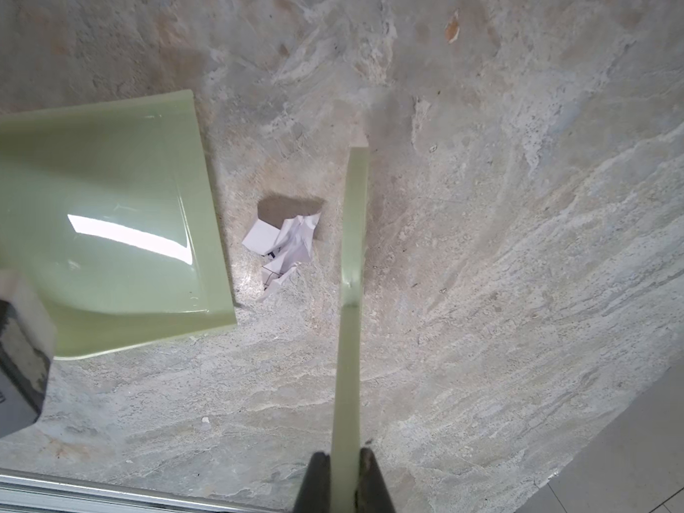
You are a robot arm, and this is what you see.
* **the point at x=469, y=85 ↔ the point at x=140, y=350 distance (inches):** 10.5
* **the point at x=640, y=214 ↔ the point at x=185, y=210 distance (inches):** 12.1
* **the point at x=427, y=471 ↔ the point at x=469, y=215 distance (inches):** 10.2
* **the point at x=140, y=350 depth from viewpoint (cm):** 23.3
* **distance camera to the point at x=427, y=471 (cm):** 33.6
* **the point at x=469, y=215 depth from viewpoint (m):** 0.226
